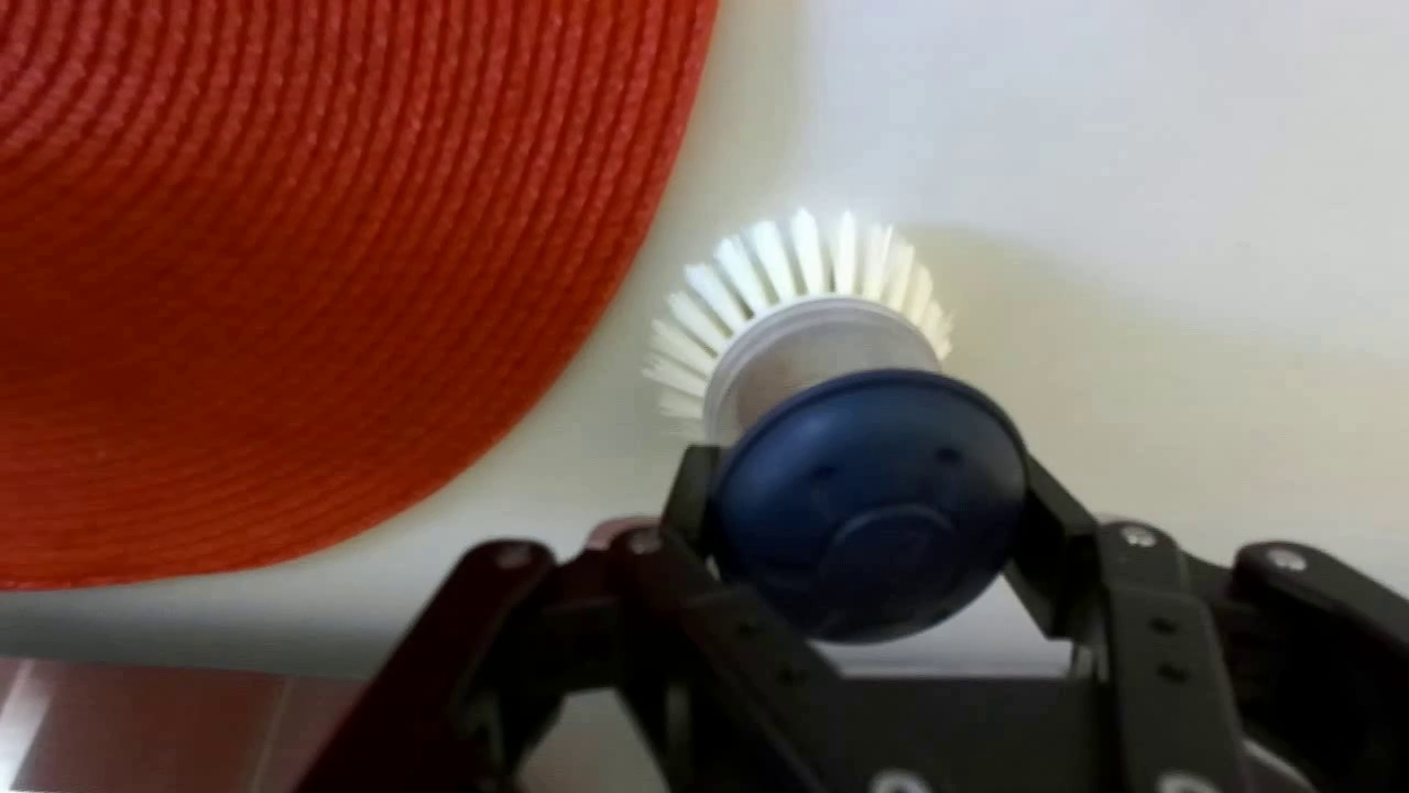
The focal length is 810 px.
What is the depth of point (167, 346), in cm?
19.3
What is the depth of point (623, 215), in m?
0.178
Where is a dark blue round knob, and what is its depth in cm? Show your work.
Location: (867, 493)
Edge pixels: (711, 505), (1022, 505)
Span in pixels = 1022 - 711 = 311 px
Actual span: about 5.3 cm
Depth = focal length * actual span / span in pixels = 810 * 5.3 / 311 = 13.8 cm
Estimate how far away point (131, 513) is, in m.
0.218
